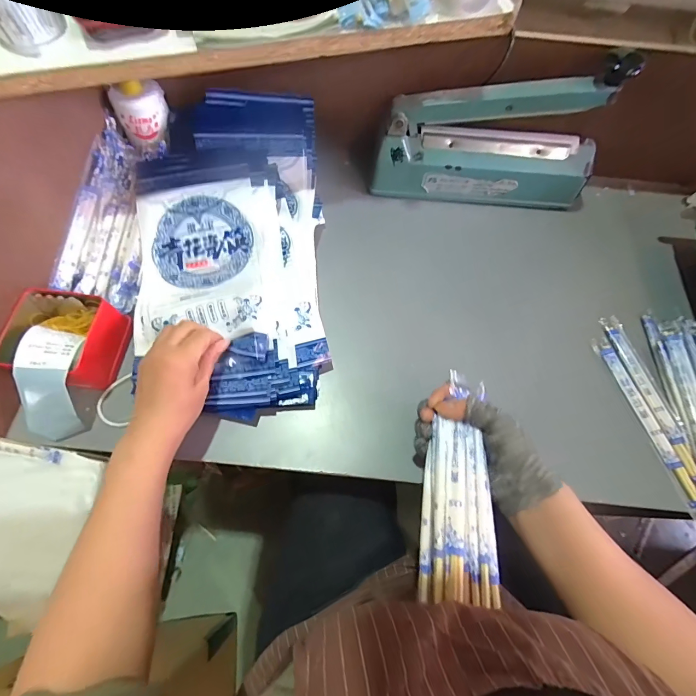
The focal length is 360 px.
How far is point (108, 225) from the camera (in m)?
0.458
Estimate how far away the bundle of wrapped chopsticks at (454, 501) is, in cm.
33.6
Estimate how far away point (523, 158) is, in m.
0.443
